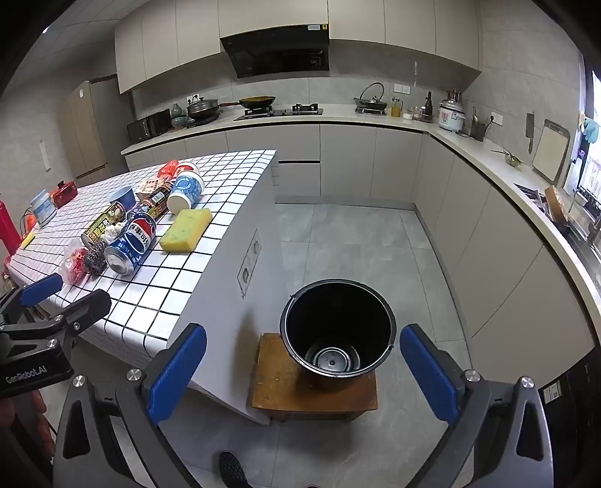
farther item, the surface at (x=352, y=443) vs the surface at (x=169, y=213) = the surface at (x=352, y=443)
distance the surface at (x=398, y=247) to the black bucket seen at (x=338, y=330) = 1.174 meters
